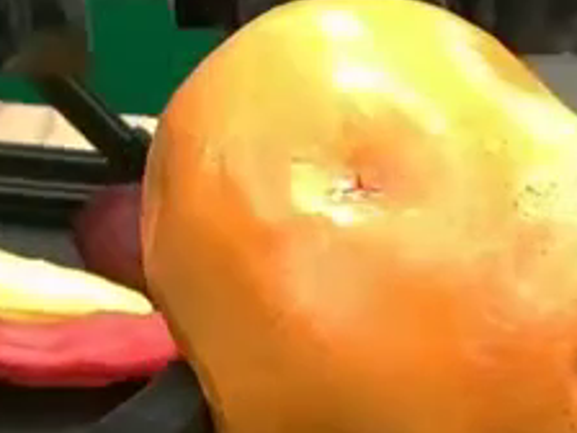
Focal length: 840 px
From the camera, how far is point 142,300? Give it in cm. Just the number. 44
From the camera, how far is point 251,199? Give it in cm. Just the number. 9
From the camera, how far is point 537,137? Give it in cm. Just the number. 9
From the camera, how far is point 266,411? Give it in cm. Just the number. 9
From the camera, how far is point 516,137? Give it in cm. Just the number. 9
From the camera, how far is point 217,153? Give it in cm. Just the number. 9
